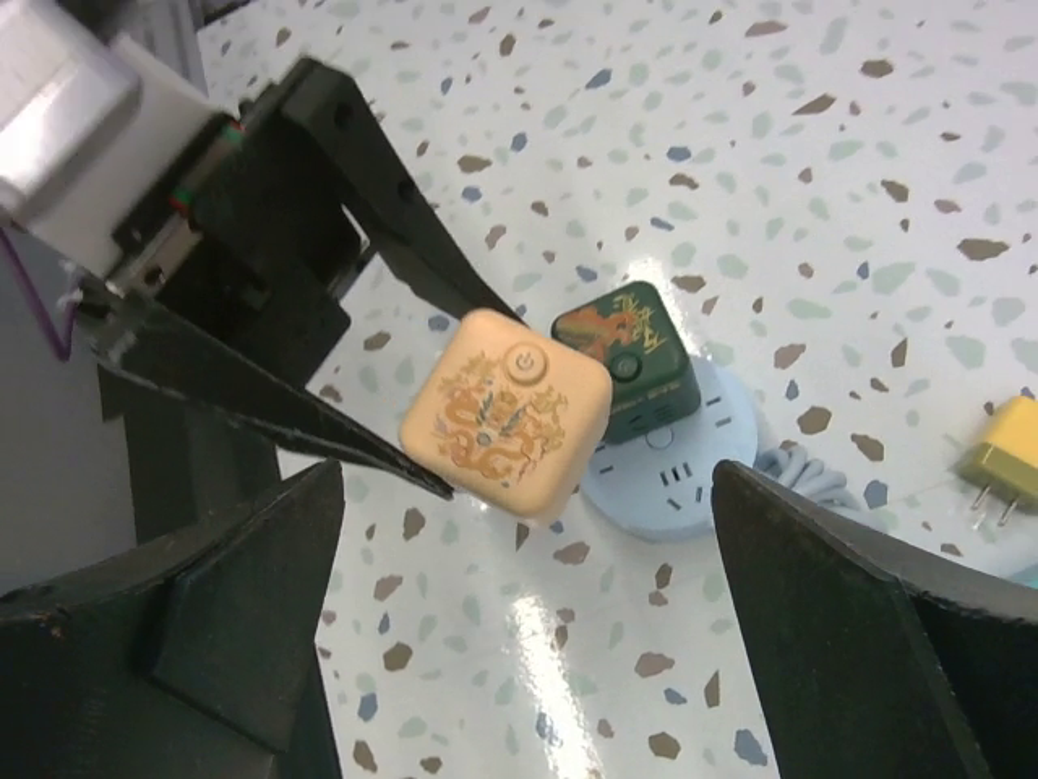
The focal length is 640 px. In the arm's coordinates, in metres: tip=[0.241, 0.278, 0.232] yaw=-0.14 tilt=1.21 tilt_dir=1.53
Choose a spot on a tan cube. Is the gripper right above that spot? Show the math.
Tan cube: at (506, 421)
Spot straight below the gripper: (630, 554)
Offset right in the image ~ -0.018 m
Offset up in the image ~ 0.027 m
Image right, in the arm's axes = (cos(yaw), sin(yaw)) = (cos(-0.14), sin(-0.14)) = (0.990, -0.140)
Image up, in the arm's axes = (-sin(yaw), cos(yaw)) = (0.140, 0.990)
Move = offset right * image right + offset up * image up = -0.018 * (0.990, -0.140) + 0.027 * (0.140, 0.990) = (-0.014, 0.029) m
Goal = tip + move = (0.241, 0.278) + (-0.014, 0.029) = (0.227, 0.307) m
Distance to move = sqrt((-0.014)**2 + 0.029**2) = 0.032 m
Lined up (within 0.02 m)? 0.032 >= 0.02, so no
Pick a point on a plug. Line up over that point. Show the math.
Plug: at (999, 463)
Spot straight below the gripper: (630, 554)
Offset right in the image ~ 0.182 m
Offset up in the image ~ 0.036 m
Image right, in the arm's axes = (cos(yaw), sin(yaw)) = (cos(-0.14), sin(-0.14)) = (0.990, -0.140)
Image up, in the arm's axes = (-sin(yaw), cos(yaw)) = (0.140, 0.990)
Move = offset right * image right + offset up * image up = 0.182 * (0.990, -0.140) + 0.036 * (0.140, 0.990) = (0.185, 0.010) m
Goal = tip + move = (0.241, 0.278) + (0.185, 0.010) = (0.426, 0.288) m
Distance to move = sqrt(0.185**2 + 0.010**2) = 0.185 m
Lined up before the move (within 0.02 m)? 0.185 >= 0.02, so no
